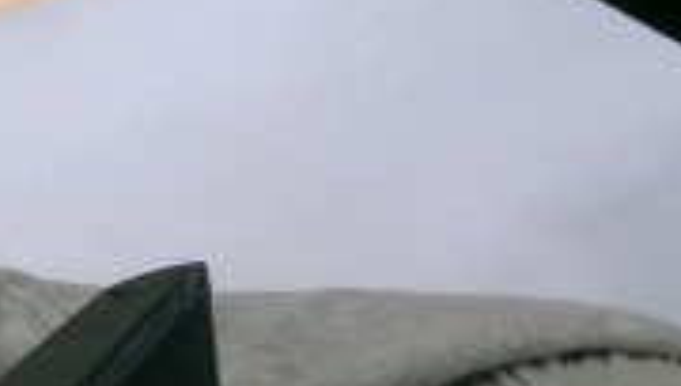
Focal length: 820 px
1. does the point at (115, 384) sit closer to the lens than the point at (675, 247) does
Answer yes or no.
Yes
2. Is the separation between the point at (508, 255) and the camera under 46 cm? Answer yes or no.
Yes
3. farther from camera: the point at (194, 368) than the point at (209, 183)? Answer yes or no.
No
